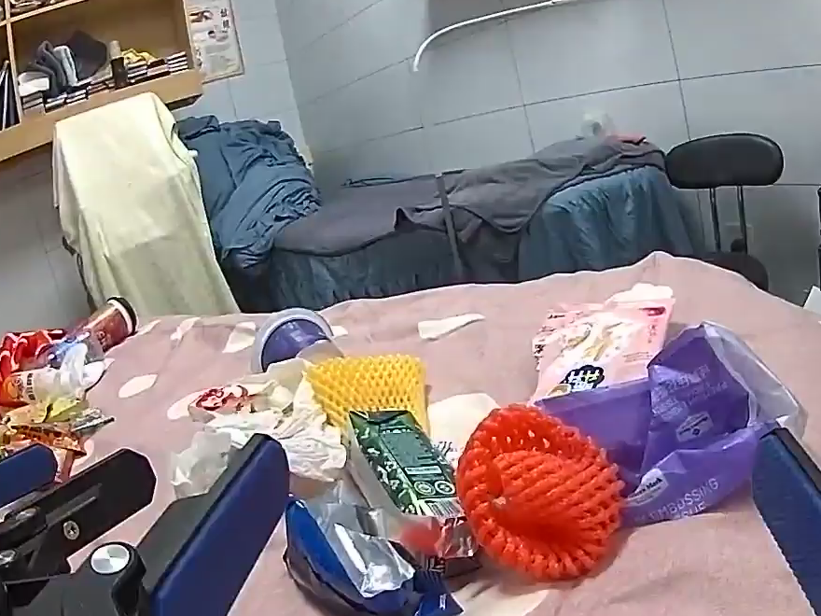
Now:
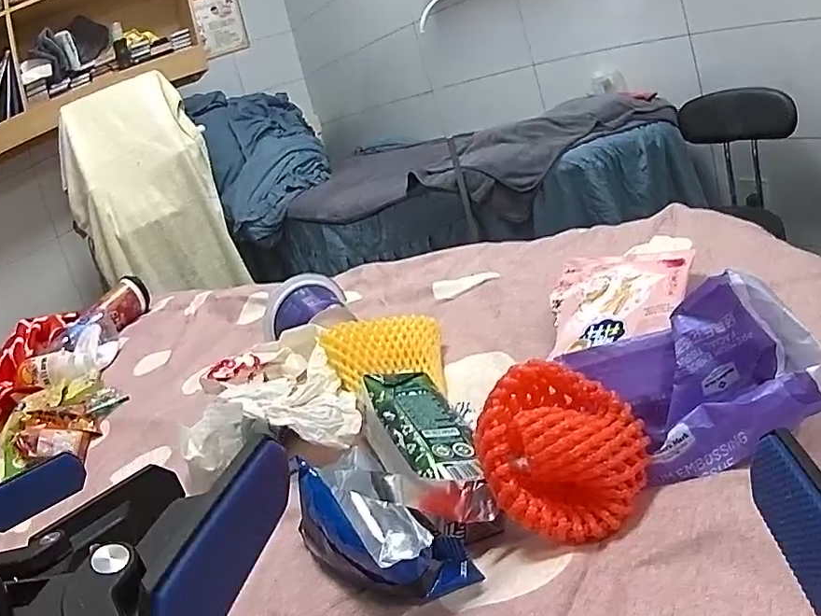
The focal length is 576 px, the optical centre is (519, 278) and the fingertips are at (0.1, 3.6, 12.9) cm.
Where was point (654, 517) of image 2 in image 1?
[627, 557]
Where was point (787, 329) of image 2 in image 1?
[760, 381]
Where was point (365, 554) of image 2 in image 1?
[349, 584]
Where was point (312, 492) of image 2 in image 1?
[298, 522]
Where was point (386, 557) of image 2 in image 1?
[369, 588]
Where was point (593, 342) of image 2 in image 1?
[573, 387]
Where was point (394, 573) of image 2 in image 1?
[376, 603]
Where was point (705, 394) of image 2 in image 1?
[679, 441]
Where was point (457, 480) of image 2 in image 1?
[438, 516]
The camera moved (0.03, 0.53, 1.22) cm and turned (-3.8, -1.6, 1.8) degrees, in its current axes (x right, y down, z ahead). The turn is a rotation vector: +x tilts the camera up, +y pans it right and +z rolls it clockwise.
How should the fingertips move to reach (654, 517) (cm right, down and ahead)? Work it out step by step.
Same point in image 1: (627, 557)
Lens distortion: too large to triangulate
Estimated depth ≈ 23.1 cm
Right of the camera ≈ 5.9 cm
Down from the camera ≈ 10.4 cm
Offset = (right, down, depth) − fingertips = (5.9, 10.4, 23.1) − (0.1, 3.6, 12.9) = (5.8, 6.8, 10.2) cm
Between the fingers? no
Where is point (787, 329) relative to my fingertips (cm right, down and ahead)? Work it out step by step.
Same point in image 1: (760, 381)
Lens distortion: too large to triangulate
Estimated depth ≈ 23.8 cm
Right of the camera ≈ 12.0 cm
Down from the camera ≈ 2.3 cm
Offset = (right, down, depth) − fingertips = (12.0, 2.3, 23.8) − (0.1, 3.6, 12.9) = (11.9, -1.3, 10.9) cm
Between the fingers? no
